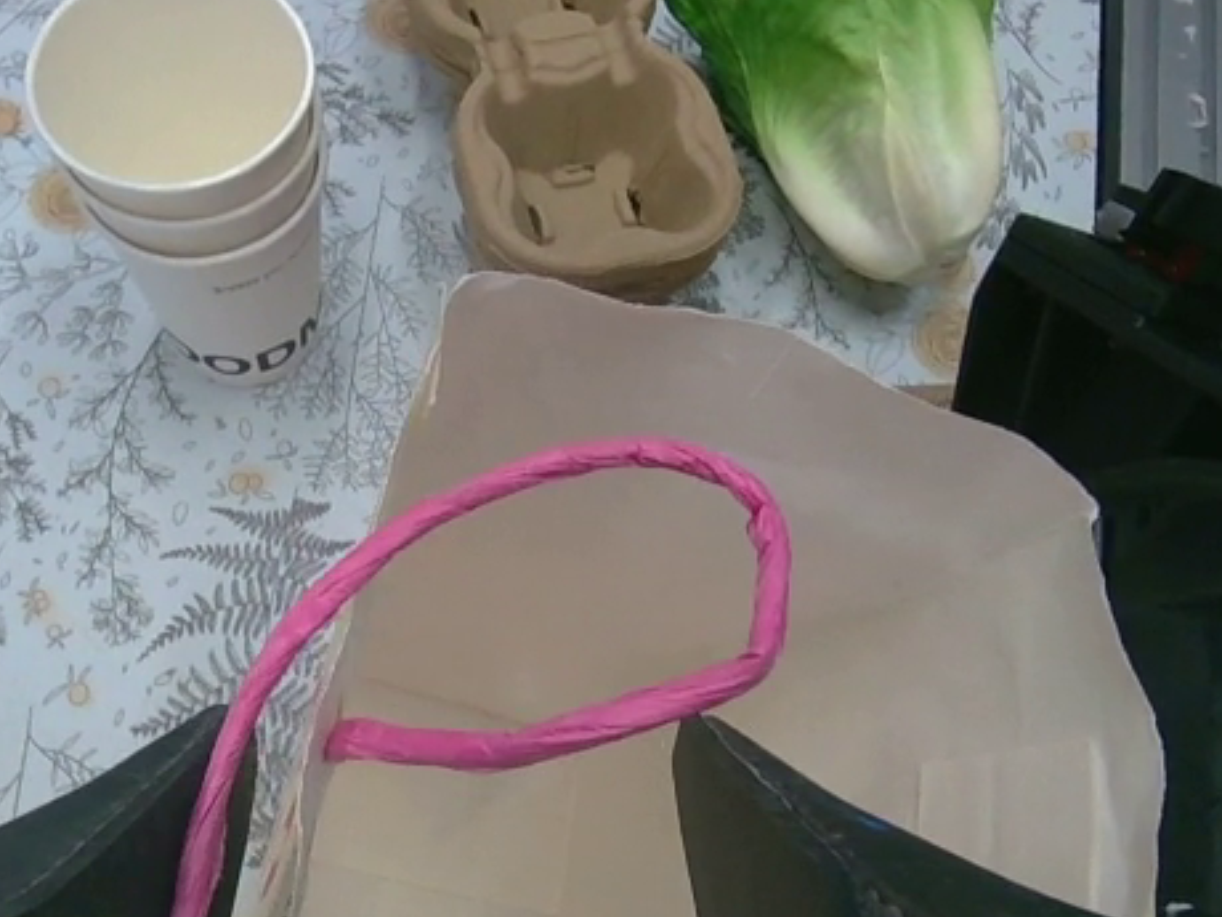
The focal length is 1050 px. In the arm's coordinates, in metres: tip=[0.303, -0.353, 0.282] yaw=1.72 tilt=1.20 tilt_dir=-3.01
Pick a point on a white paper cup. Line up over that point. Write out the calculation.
White paper cup: at (171, 75)
Spot straight below the gripper: (435, 874)
Error right in the picture ≈ -0.092 m
Error up in the picture ≈ 0.241 m
Picture right, in the arm's axes = (cos(yaw), sin(yaw)) = (cos(1.72), sin(1.72)) = (-0.149, 0.989)
Picture up, in the arm's axes = (-sin(yaw), cos(yaw)) = (-0.989, -0.149)
Move = error right × picture right + error up × picture up = -0.092 × (-0.149, 0.989) + 0.241 × (-0.989, -0.149) = (-0.225, -0.127) m
Target = tip + move = (0.303, -0.353) + (-0.225, -0.127) = (0.078, -0.480) m
Distance to move = √((-0.225)² + (-0.127)²) = 0.258 m
Lined up before the move (within 0.02 m)? 0.258 ≥ 0.02, so no
